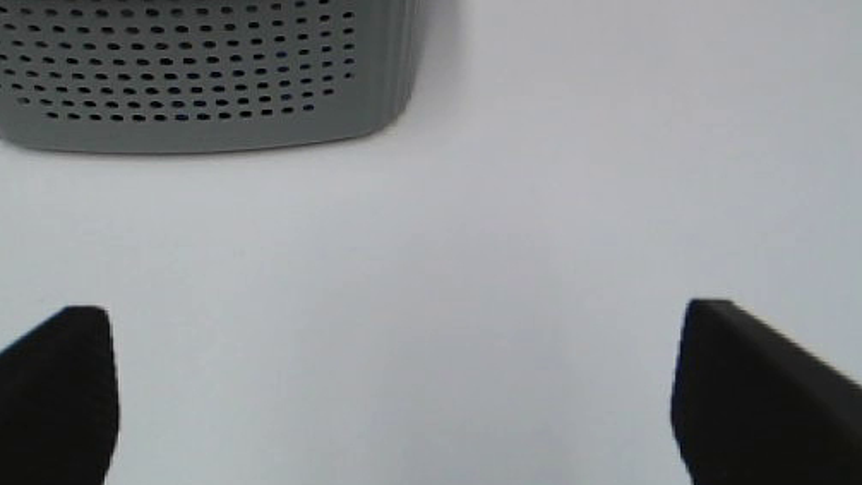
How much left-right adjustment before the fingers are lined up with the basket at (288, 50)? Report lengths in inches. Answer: Roughly 1.7 in left for the basket at (288, 50).
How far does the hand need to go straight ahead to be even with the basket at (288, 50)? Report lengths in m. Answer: 0.267 m ahead.
